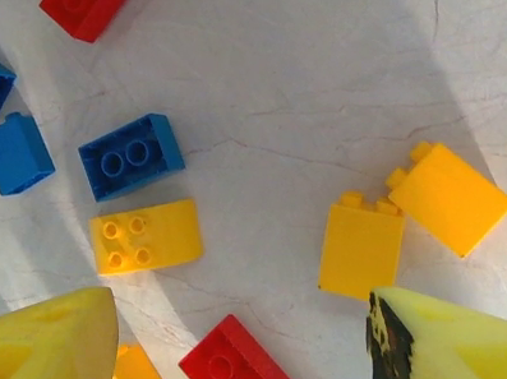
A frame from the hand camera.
Input: Is the Euclidean distance from the gripper fingertips to the blue brick at <138, 153> at most 300 mm? Write 1 for yes and 0 for no.
Output: 1
Input: Would the yellow lego at <441, 192> need to travel left to come in line with the gripper, which stays still? Write 1 for yes and 0 for no.
Output: 1
Input: Would the gripper's fingertips be past the yellow lego at <441, 192> after a 66 mm push forward? Write 1 for yes and 0 for no.
Output: 0
